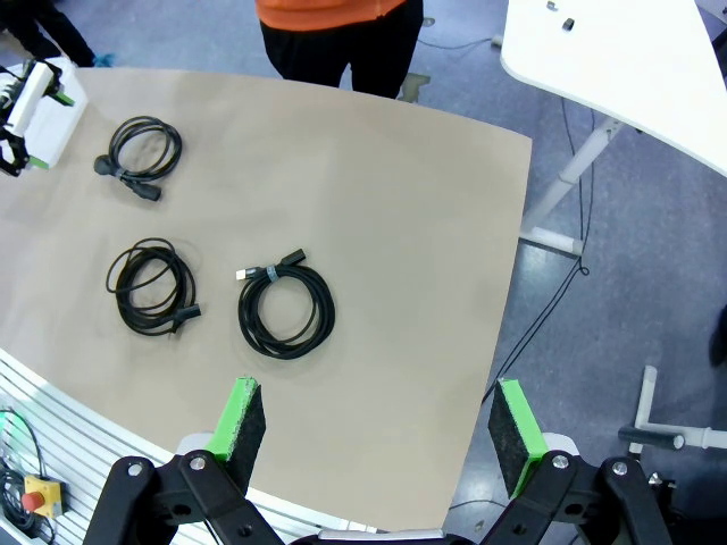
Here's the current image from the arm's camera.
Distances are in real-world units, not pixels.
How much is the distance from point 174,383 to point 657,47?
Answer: Around 117.4 centimetres.
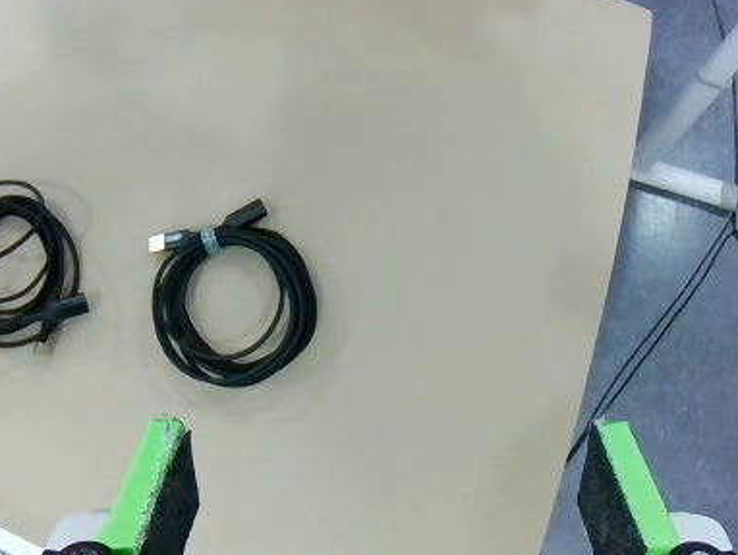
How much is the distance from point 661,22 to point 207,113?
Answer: Around 139.6 centimetres.
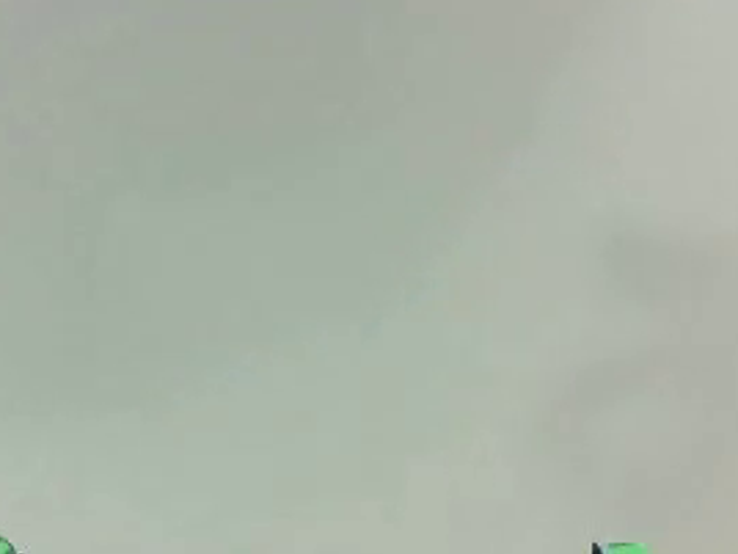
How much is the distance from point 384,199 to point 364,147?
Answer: Around 2.4 centimetres.
